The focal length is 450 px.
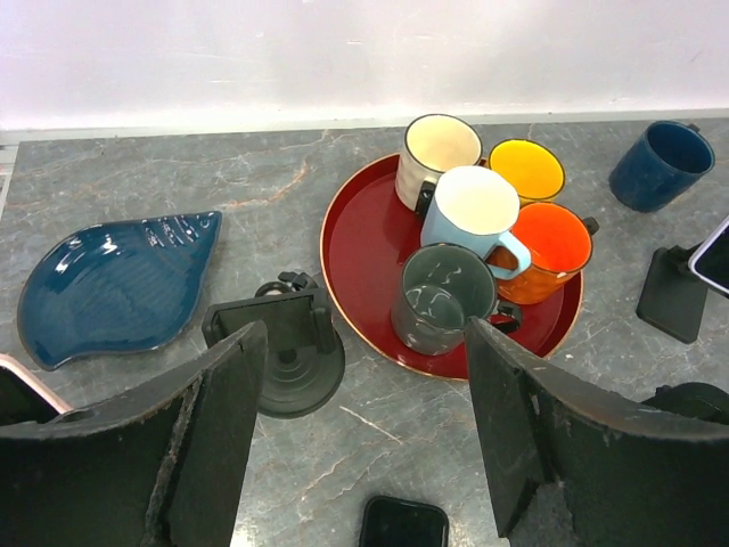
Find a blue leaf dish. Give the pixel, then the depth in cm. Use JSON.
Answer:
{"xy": [114, 285], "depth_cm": 45.0}

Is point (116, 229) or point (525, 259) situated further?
point (116, 229)

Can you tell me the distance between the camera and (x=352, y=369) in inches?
17.92

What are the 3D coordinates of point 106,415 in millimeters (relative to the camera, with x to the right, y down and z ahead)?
(-44, 24, 74)

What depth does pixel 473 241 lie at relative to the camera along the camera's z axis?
0.419 meters

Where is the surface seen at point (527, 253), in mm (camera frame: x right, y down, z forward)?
(148, -20, 421)

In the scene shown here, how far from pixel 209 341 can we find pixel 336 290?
0.242m

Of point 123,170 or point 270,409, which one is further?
point 123,170

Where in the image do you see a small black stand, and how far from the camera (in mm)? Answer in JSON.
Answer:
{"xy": [672, 296], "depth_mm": 533}

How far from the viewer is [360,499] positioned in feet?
1.312

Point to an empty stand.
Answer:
(279, 353)

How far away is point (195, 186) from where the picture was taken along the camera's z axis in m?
0.539

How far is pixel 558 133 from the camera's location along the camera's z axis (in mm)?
656

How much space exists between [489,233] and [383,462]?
0.235 metres

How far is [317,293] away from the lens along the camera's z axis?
0.866 ft

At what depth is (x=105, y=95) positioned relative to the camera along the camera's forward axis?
541 millimetres

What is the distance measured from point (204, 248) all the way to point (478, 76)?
0.432 m

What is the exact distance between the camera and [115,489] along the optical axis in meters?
0.062

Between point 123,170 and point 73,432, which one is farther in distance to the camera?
point 123,170

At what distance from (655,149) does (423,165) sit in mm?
335
